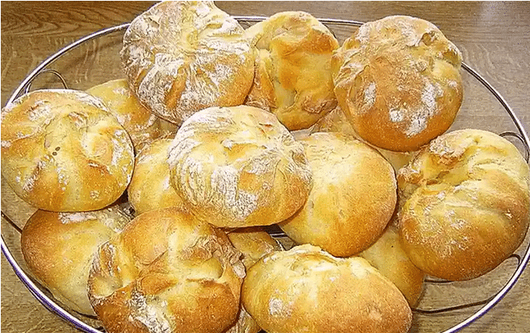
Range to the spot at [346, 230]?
0.655m.
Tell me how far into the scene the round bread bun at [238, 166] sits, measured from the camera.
It's roughly 0.628m from the lens.
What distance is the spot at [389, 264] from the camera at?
Estimated at 0.684m.
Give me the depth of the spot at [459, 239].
That's 0.649m.
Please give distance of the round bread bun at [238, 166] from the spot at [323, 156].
Straight line: 0.077m.
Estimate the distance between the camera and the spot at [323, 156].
That's 0.680m.
